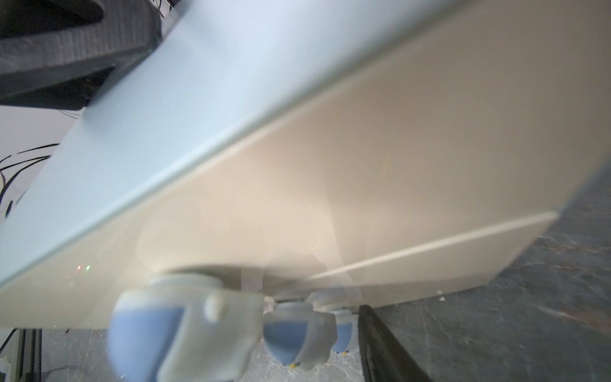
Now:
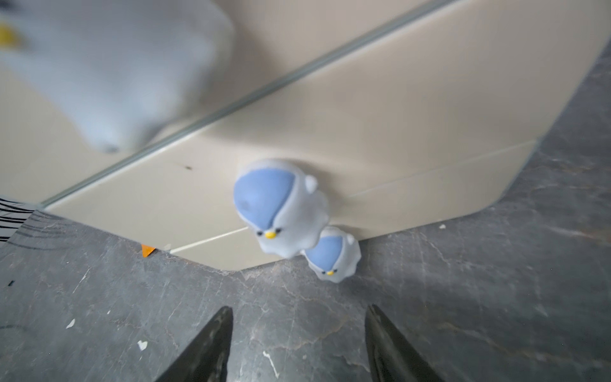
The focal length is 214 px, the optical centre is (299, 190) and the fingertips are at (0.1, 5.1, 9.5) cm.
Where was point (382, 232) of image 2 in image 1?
[387, 306]
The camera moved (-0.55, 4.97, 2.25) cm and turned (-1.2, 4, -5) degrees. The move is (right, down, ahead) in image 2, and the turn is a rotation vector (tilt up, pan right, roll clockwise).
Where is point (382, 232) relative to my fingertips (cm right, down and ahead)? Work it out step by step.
In image 1: (387, 306)
Lens distortion: small, but non-square pixels can throw off triangulation
Estimated depth ≈ 12.2 cm
Right of the camera ≈ 4.7 cm
Down from the camera ≈ 2.2 cm
Offset = (right, down, depth) - fingertips = (4.7, 2.2, 12.2) - (0.1, 5.1, 9.5) = (4.6, -2.9, 2.7) cm
Is that point where the fingertips would close? no
